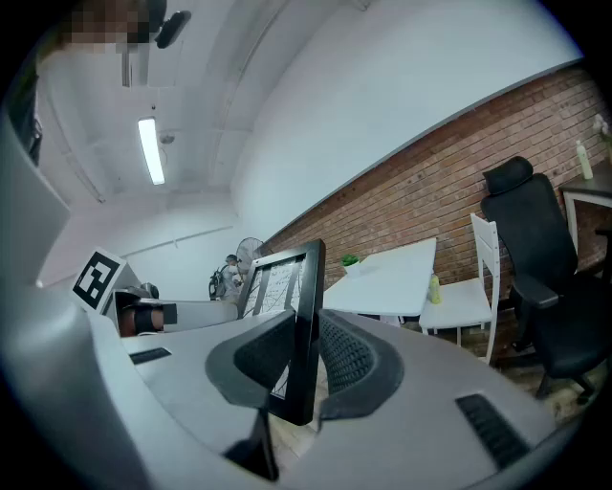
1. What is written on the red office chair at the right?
The office chair at the right is black, not red, and no writing is visible on it.
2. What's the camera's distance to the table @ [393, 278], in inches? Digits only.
25.7
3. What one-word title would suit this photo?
Gripping
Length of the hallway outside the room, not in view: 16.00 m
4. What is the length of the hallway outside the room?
16.00 m
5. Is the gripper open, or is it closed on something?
The gripper is closed on a dark-framed object held between its fingers.
